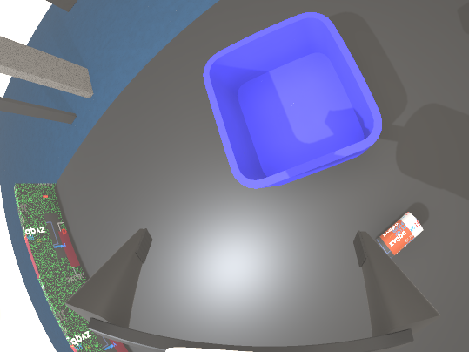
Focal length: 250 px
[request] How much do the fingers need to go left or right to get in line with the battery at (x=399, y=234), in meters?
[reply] Right 0.14 meters.
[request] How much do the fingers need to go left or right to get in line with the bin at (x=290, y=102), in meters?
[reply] Right 0.03 meters.
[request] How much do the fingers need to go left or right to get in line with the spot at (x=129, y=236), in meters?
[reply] Left 0.21 meters.
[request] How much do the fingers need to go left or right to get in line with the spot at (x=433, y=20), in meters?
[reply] Right 0.22 meters.
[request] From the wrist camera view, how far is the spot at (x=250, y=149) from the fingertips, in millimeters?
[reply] 151 millimeters.
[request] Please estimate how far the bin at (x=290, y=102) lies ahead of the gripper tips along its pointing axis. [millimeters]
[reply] 185 millimeters.
